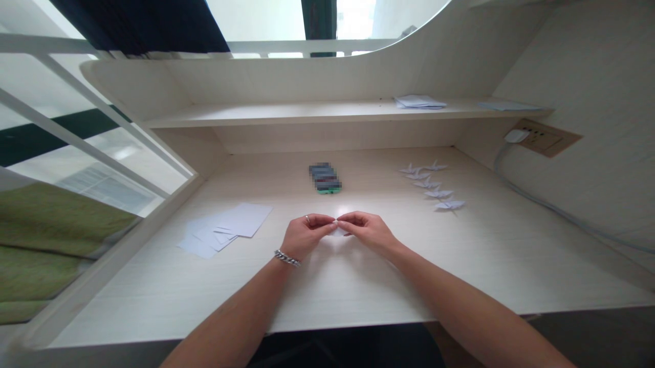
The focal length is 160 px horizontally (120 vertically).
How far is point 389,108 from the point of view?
43.4cm

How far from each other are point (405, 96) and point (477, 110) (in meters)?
0.215

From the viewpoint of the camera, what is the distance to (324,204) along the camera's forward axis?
17.46 inches

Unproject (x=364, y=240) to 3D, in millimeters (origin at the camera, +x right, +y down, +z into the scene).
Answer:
(53, 128, 279)

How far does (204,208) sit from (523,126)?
927 millimetres

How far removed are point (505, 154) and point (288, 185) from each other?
69.0 cm

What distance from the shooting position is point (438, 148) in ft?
2.261

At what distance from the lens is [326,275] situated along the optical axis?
0.995ft

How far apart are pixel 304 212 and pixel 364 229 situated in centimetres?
18.9

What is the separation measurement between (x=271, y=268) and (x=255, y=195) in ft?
0.966

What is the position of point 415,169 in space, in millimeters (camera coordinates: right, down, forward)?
(278, -70, 550)

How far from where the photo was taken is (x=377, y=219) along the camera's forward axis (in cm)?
30.3

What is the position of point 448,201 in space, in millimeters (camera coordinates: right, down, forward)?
(303, 59, 426)

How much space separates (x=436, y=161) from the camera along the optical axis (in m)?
0.590

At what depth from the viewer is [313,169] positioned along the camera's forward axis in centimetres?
54.1

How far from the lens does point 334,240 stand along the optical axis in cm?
35.5

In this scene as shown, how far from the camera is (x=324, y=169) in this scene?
0.541 metres

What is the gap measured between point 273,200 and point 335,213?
18.6 centimetres
